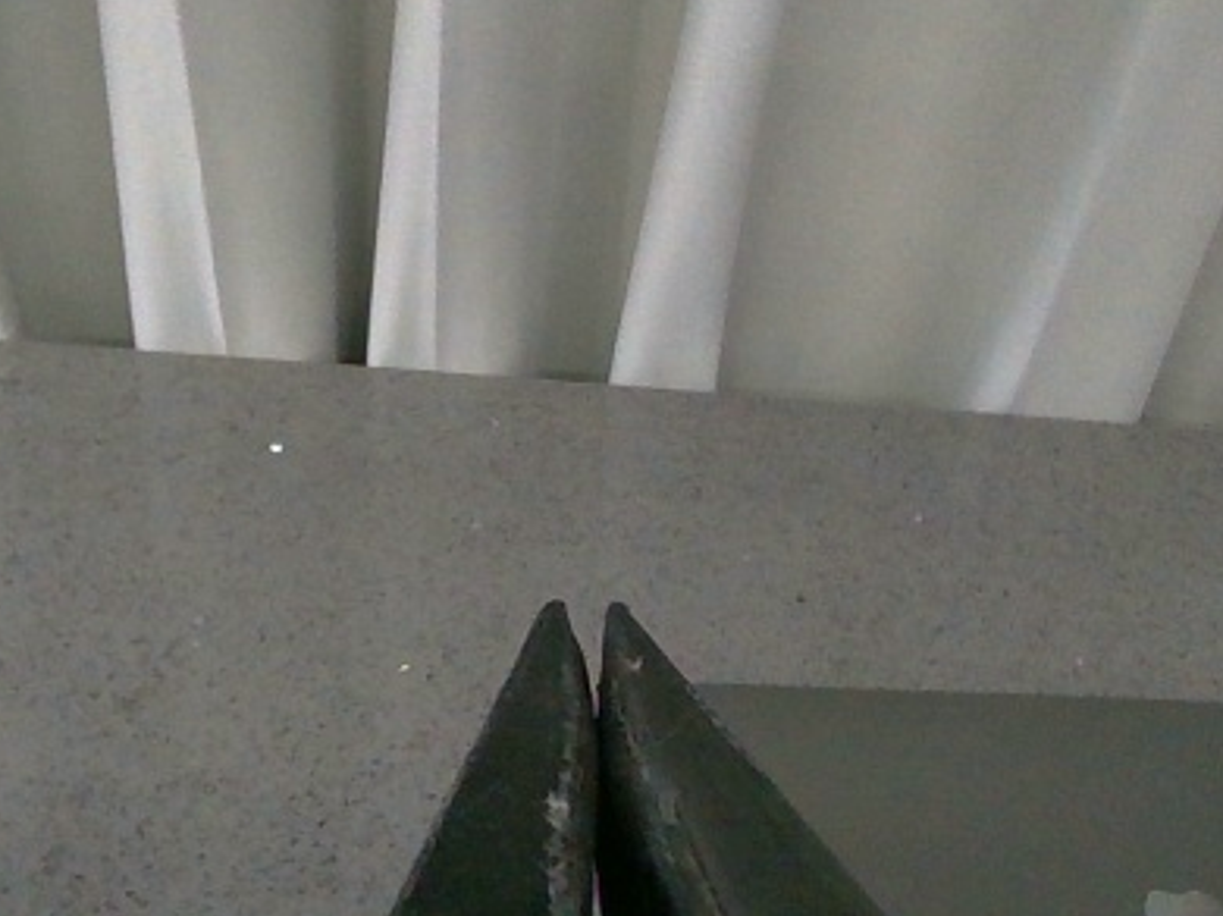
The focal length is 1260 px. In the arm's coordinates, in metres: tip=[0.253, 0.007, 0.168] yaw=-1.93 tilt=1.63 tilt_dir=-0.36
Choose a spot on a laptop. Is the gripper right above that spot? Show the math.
Laptop: at (1193, 898)
Where the gripper would land: below the picture
Error right in the picture ≈ 0.243 m
Error up in the picture ≈ 0.206 m
Picture right, in the arm's axes = (cos(yaw), sin(yaw)) = (cos(-1.93), sin(-1.93)) = (-0.352, -0.936)
Picture up, in the arm's axes = (-sin(yaw), cos(yaw)) = (0.936, -0.352)
Move = error right * picture right + error up * picture up = 0.243 * (-0.352, -0.936) + 0.206 * (0.936, -0.352) = (0.107, -0.300) m
Target = tip + move = (0.253, 0.007) + (0.107, -0.300) = (0.360, -0.293) m
Length of the move = sqrt(0.107^2 + (-0.300)^2) = 0.319 m
Lined up (within 0.02 m)? 0.319 >= 0.02, so no
